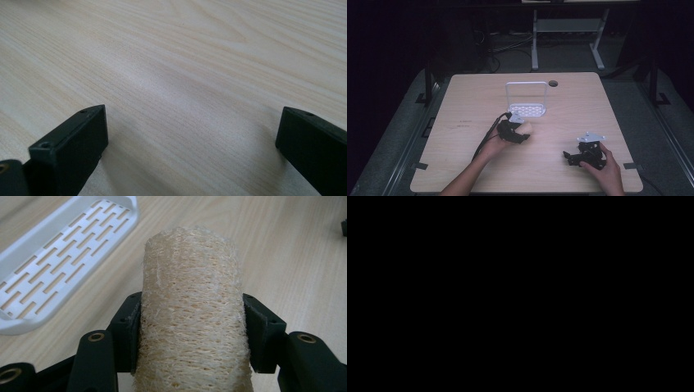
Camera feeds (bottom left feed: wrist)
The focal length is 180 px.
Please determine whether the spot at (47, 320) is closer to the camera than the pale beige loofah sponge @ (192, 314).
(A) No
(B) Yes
(A) No
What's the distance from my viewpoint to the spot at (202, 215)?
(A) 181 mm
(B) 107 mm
(A) 181 mm
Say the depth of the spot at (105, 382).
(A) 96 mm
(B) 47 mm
(B) 47 mm
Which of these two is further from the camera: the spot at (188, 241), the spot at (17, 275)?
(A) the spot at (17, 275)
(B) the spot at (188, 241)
(A) the spot at (17, 275)
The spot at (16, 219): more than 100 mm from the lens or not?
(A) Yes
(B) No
(A) Yes
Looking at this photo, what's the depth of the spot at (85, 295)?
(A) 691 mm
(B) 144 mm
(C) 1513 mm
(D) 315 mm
(B) 144 mm
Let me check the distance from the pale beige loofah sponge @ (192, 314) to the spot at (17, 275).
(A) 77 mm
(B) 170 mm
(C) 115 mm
(B) 170 mm
